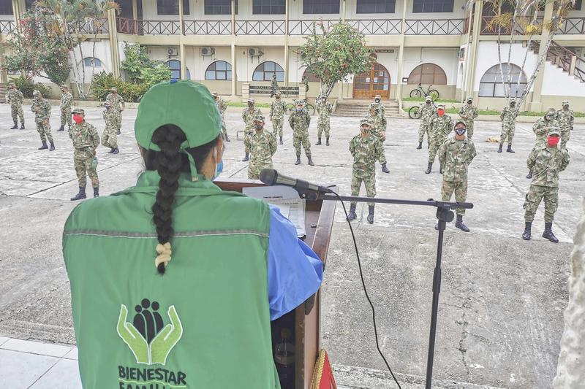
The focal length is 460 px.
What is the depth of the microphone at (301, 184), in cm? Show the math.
Opposite edges: (260, 172), (333, 192)
Actual span across the view ≈ 26.1 cm
Span in the image = √((333 − 260)² + (192 − 172)²) = 76 px
Distance from the camera = focal length × actual span / span in the image = 460 × 26.1 / 76 = 158.0 cm
